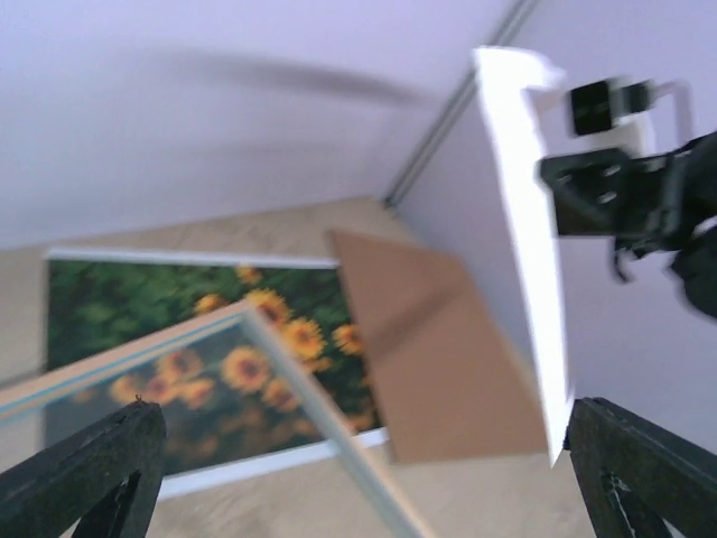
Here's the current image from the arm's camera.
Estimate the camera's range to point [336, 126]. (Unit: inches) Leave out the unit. 26.6
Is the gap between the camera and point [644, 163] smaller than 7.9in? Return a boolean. False
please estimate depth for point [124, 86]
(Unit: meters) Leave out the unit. 0.420
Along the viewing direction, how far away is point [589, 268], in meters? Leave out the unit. 0.764
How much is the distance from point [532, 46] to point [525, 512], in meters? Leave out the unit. 0.717
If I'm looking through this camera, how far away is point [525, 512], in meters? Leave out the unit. 0.555
